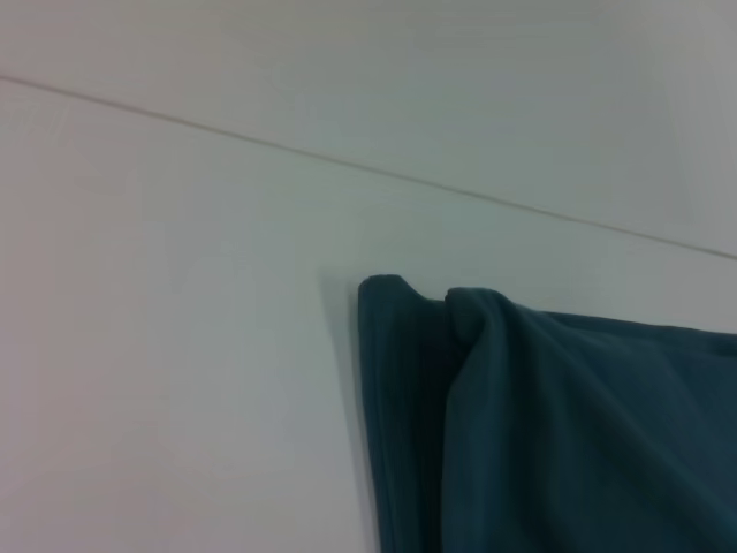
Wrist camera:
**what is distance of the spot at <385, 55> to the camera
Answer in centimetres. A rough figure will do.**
37

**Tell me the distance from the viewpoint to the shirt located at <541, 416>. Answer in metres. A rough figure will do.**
0.25

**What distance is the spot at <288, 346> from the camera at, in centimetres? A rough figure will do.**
23

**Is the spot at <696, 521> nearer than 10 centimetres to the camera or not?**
no

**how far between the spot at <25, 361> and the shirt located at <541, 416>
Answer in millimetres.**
168

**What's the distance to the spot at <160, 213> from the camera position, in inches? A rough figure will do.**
10

